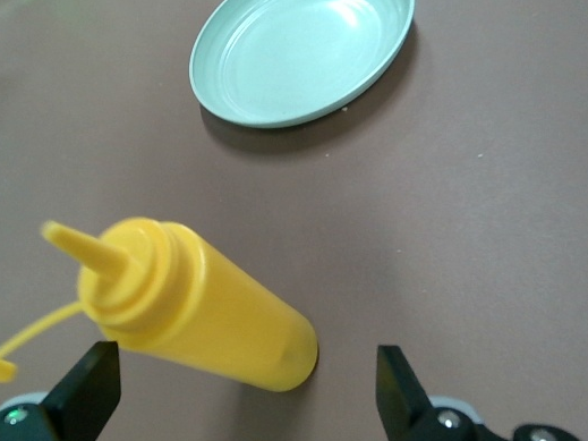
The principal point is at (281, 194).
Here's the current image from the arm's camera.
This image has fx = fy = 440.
Starting at the gripper's fingertips, how far do you go along each camera axis (x right, y down, z forward) to get to the yellow squeeze bottle? Answer in millimeters as x, y, z.
=> [-25, -29, -31]
